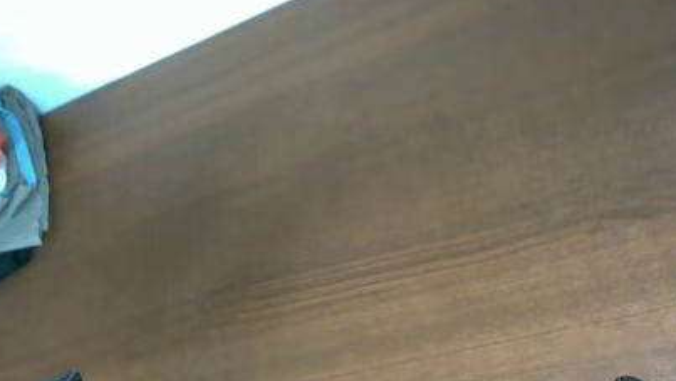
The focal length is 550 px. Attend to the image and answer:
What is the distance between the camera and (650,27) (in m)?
0.505

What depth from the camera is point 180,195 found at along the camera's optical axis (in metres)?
0.660

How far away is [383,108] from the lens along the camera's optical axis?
59.1 cm

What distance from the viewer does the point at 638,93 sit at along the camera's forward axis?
1.586 feet

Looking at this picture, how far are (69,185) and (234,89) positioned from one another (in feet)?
0.896

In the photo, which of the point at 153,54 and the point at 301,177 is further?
the point at 153,54

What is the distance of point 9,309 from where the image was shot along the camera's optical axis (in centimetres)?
69.9

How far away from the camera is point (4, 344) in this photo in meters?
0.676

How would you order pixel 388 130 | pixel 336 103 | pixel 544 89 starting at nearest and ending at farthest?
pixel 544 89
pixel 388 130
pixel 336 103

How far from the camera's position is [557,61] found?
20.81 inches

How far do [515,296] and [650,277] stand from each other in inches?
4.03

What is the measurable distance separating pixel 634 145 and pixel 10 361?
726 mm

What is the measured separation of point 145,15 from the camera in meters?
0.722

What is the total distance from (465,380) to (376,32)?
0.400 meters

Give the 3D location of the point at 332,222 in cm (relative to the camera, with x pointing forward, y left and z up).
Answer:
(55.5, 0.5, -3.3)

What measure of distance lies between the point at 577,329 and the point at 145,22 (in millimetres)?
638

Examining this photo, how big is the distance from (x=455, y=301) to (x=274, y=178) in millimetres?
249

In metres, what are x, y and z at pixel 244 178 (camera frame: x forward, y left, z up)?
(0.630, 0.108, 0.013)

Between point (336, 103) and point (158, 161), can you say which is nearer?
point (336, 103)

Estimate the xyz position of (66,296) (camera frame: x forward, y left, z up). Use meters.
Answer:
(0.667, 0.334, -0.130)

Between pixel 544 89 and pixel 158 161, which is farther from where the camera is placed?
pixel 158 161

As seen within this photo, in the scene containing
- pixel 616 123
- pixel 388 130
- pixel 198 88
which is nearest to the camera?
pixel 616 123

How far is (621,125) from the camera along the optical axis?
1.566 ft
